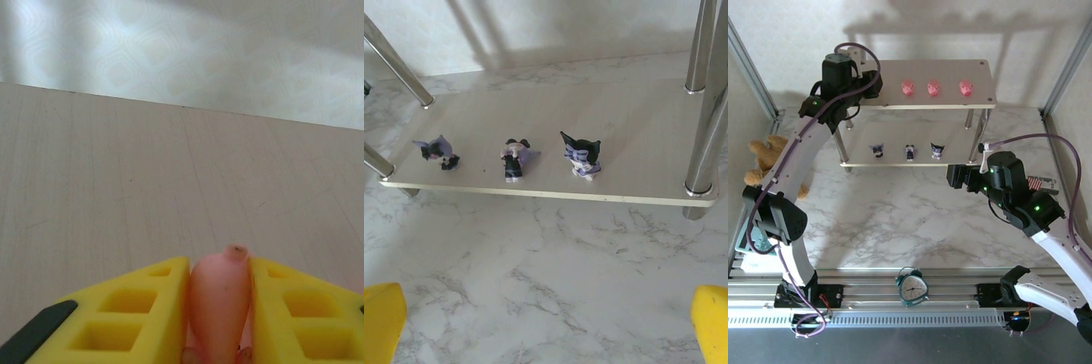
The distance separating the pink pig at (217, 304) from the fingertips is 14mm.
